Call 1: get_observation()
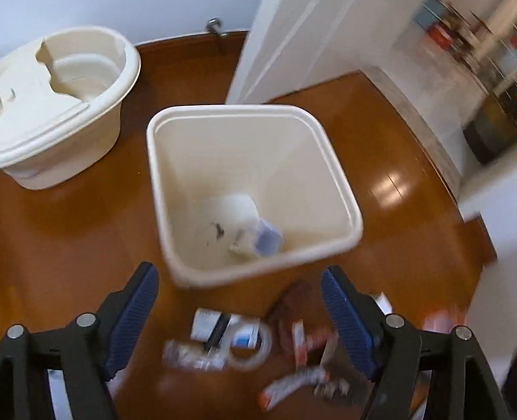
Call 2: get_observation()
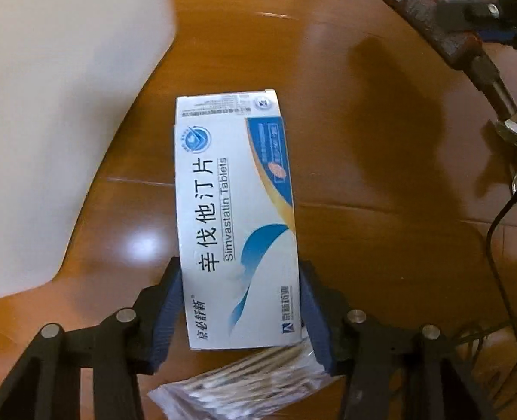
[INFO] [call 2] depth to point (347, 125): 15 centimeters
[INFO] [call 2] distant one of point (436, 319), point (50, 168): Point (436, 319)
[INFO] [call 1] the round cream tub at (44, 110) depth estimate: 27 centimeters
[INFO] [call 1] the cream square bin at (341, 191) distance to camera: 33 centimeters
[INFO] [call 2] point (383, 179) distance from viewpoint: 15 centimeters
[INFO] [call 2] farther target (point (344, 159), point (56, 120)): Point (344, 159)
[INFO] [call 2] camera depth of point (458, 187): 15 centimeters
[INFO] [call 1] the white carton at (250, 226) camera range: 50 centimeters
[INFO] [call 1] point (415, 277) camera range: 65 centimeters
